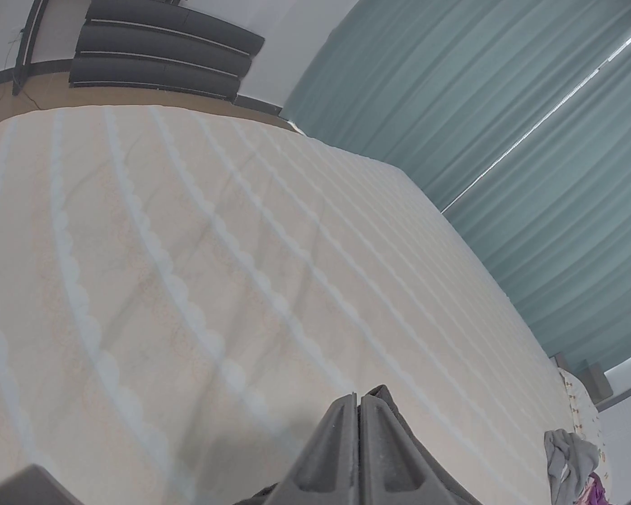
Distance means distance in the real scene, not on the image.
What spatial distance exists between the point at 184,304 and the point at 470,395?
424mm

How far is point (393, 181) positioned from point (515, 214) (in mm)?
897

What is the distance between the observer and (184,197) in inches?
10.42

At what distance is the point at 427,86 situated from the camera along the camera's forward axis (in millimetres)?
1292

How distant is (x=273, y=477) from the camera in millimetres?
124

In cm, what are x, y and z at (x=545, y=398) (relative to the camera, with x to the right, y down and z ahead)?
(76.5, 48.2, 44.5)

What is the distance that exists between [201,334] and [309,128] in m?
2.160

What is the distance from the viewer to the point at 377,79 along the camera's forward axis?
150.4 centimetres

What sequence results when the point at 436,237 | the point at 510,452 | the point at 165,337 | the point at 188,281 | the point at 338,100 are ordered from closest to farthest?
the point at 165,337 < the point at 188,281 < the point at 510,452 < the point at 436,237 < the point at 338,100

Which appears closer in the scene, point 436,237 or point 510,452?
point 510,452

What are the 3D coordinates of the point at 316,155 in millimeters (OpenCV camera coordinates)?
(-3, -250, 588)

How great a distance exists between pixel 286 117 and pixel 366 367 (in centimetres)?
240.2

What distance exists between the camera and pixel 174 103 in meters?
1.347

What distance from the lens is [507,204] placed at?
1.103 m

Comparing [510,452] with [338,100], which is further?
[338,100]

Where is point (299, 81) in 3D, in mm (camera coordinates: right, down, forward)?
(-200, -1580, 1945)

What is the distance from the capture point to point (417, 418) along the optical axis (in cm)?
21.4

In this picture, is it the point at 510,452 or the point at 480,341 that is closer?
the point at 510,452

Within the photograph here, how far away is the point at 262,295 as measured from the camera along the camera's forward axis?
0.762 feet

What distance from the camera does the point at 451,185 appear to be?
1.314 metres

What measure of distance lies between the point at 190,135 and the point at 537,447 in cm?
94.8

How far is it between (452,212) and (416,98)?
2.737 feet

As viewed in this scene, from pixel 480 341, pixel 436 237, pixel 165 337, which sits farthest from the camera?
pixel 436 237
